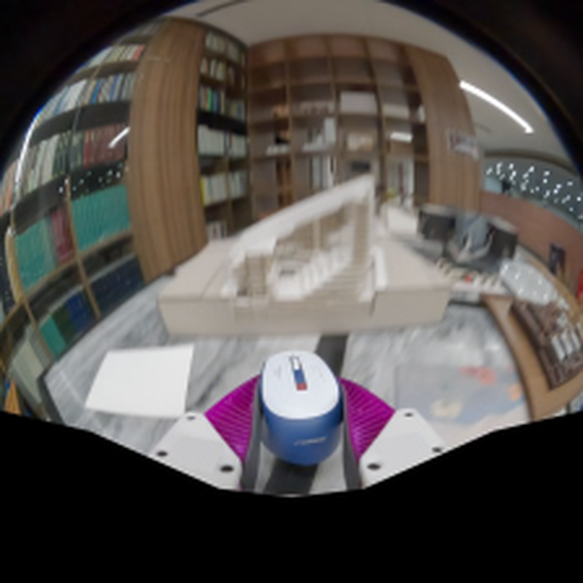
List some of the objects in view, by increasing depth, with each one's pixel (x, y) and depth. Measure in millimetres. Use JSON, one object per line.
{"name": "white paper sheet", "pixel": [144, 381], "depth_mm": 287}
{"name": "white architectural model", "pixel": [318, 251], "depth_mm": 436}
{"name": "teal book", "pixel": [110, 201], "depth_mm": 1034}
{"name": "teal book", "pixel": [115, 196], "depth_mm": 1060}

